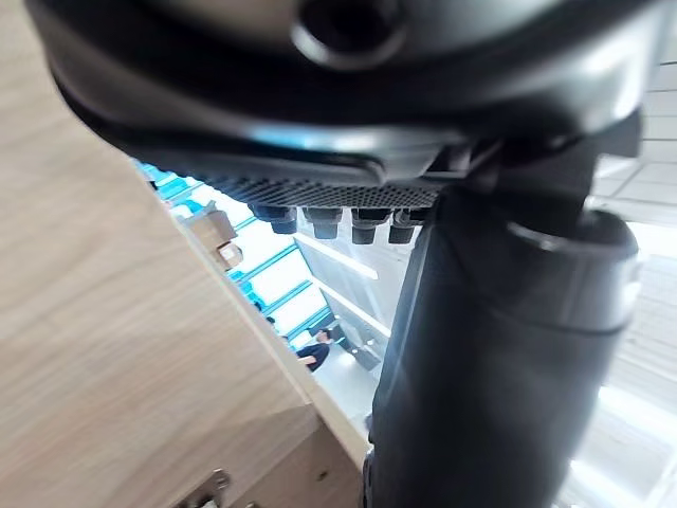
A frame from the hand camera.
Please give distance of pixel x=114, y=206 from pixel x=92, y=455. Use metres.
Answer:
0.179m.
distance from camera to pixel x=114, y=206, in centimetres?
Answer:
20.6cm.
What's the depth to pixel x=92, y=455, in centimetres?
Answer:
22.4cm.
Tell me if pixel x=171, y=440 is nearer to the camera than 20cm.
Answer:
No.
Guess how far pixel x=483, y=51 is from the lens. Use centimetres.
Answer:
3.7cm.
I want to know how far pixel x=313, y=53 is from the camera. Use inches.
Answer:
1.5in.
